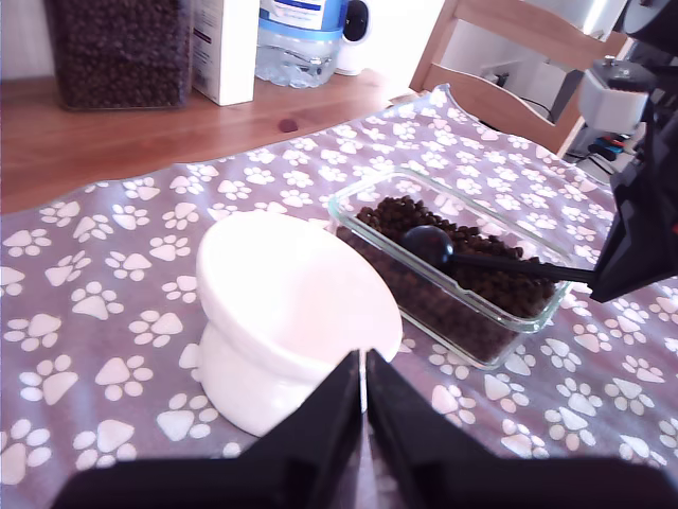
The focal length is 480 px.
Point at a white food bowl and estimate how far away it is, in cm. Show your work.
Location: (292, 301)
Endpoints: (200, 351), (361, 258)
Span in pixels = √((361 - 200)² + (351 - 258)²) = 186 px
Actual span ≈ 12.3 cm
Distance = focal length × actual span / span in pixels = 480 × 12.3 / 186 = 31.7 cm
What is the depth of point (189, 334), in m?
0.328
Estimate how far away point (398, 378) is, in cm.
11.2
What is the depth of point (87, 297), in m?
0.333
